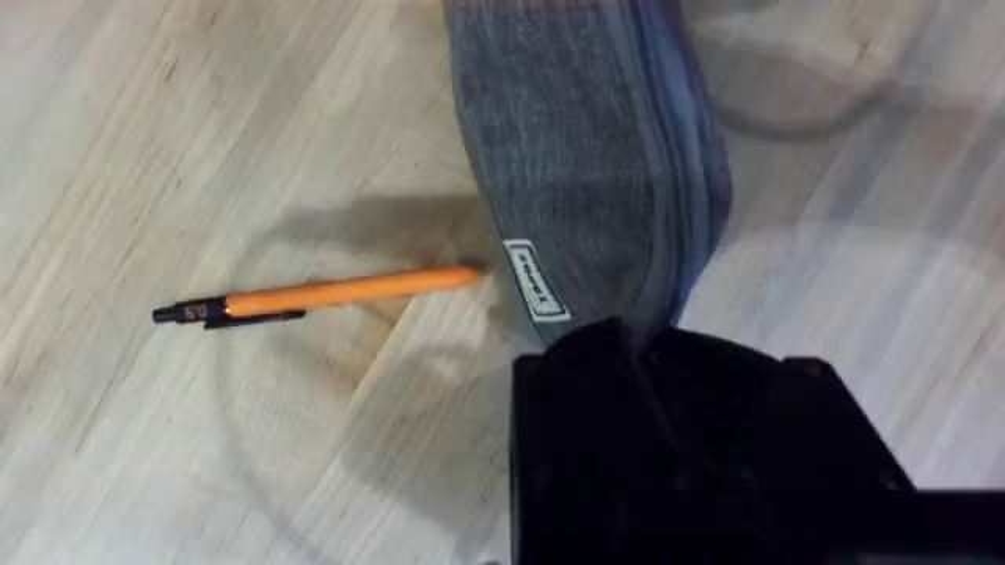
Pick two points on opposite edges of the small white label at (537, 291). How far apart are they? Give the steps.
True size ≈ 3.8 cm
Endpoints: (510, 241), (553, 321)
Apparent size = √((553 - 510)² + (321 - 241)²) = 91 px
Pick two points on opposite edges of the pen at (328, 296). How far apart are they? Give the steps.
True size ≈ 14.5 cm
Endpoints: (154, 320), (478, 277)
Apparent size = √((478 - 154)² + (320 - 277)²) = 327 px
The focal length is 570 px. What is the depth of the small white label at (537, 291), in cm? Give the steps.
Depth = focal length · true size / apparent size = 570 · 3.8 / 91 = 23.8 cm
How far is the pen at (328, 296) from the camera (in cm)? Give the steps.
Depth = focal length · true size / apparent size = 570 · 14.5 / 327 = 25.3 cm
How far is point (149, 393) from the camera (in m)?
0.260
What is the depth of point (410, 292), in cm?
26.0
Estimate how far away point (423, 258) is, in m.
0.267
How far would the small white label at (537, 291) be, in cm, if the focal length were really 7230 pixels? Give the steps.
Depth = focal length · true size / apparent size = 7230 · 3.8 / 91 = 301.9 cm
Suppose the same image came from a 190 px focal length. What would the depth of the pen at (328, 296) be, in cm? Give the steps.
Depth = focal length · true size / apparent size = 190 · 14.5 / 327 = 8.4 cm
